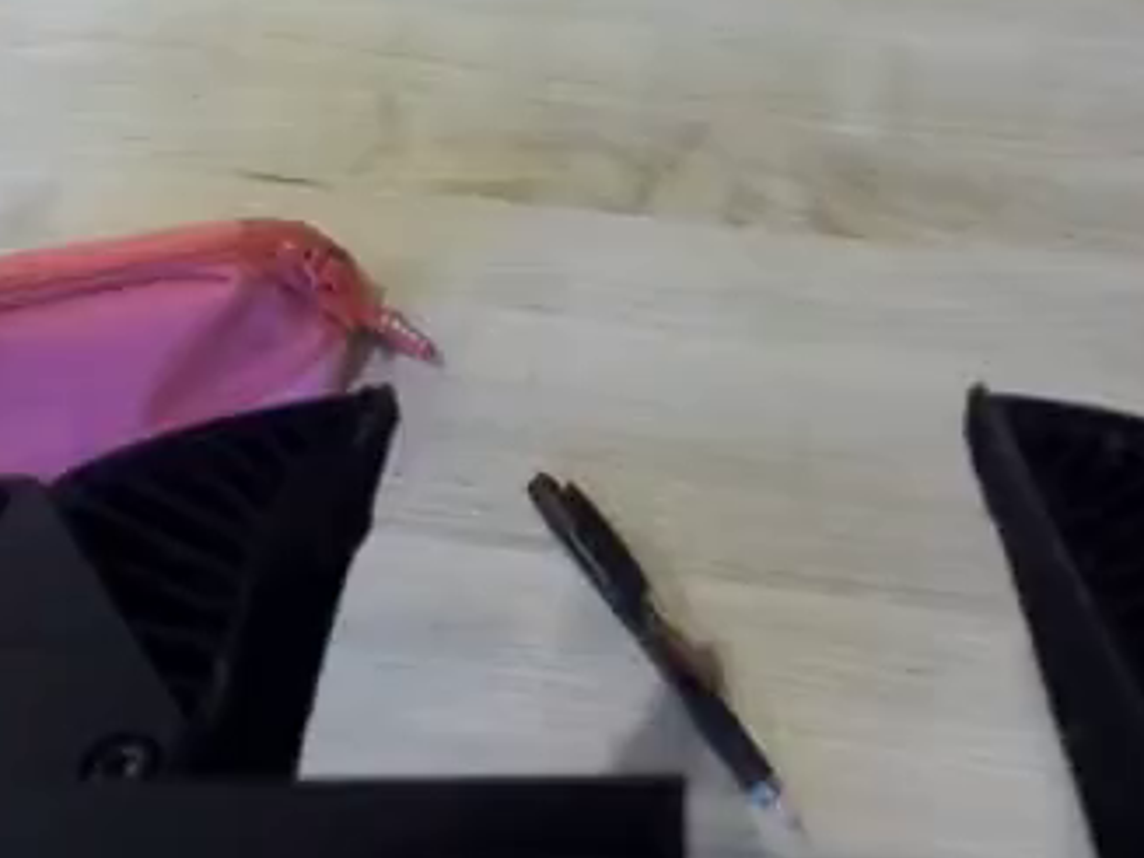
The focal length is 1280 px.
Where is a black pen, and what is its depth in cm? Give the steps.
Location: (572, 516)
Edge pixels: (541, 473), (789, 812)
Apparent span = √((789 - 541)² + (812 - 473)²) = 420 px
Actual span ≈ 13.9 cm
Depth = focal length · actual span / apparent span = 1280 · 13.9 / 420 = 42.4 cm
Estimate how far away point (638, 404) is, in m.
0.469
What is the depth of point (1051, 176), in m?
0.496
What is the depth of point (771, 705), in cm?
42.2
